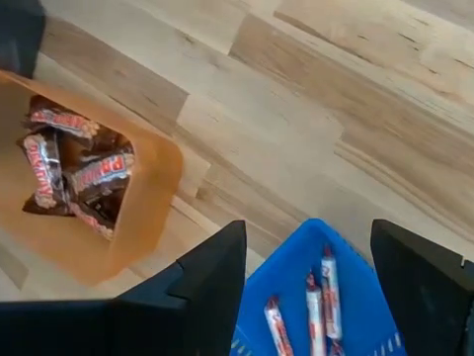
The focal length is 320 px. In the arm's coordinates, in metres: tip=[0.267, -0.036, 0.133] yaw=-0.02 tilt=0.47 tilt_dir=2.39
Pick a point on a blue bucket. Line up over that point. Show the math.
Blue bucket: at (371, 337)
Where the gripper would land: (365, 194)
Offset right in the image ≈ 0.007 m
Offset up in the image ≈ -0.109 m
Image right, in the arm's axes = (cos(yaw), sin(yaw)) = (cos(-0.02), sin(-0.02)) = (1.000, -0.020)
Image up, in the arm's axes = (-sin(yaw), cos(yaw)) = (0.020, 1.000)
Move = offset right × image right + offset up × image up = 0.007 × (1.000, -0.020) + (-0.109) × (0.020, 1.000) = (0.005, -0.109) m
New position = tip + move = (0.267, -0.036) + (0.005, -0.109) = (0.272, -0.145) m
Length of the move = √(0.005² + (-0.109)²) = 0.109 m
Already lined up (within 0.02 m)? 0.109 ≥ 0.02, so no
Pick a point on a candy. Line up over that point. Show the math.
Candy: at (273, 312)
Where the gripper would land: (365, 194)
Offset right in the image ≈ -0.070 m
Offset up in the image ≈ -0.098 m
Image right, in the arm's axes = (cos(yaw), sin(yaw)) = (cos(-0.02), sin(-0.02)) = (1.000, -0.020)
Image up, in the arm's axes = (-sin(yaw), cos(yaw)) = (0.020, 1.000)
Move = offset right × image right + offset up × image up = -0.070 × (1.000, -0.020) + (-0.098) × (0.020, 1.000) = (-0.072, -0.097) m
New position = tip + move = (0.267, -0.036) + (-0.072, -0.097) = (0.195, -0.133) m
Length of the move = √((-0.072)² + (-0.097)²) = 0.121 m
Already lined up (within 0.02 m)? 0.121 ≥ 0.02, so no
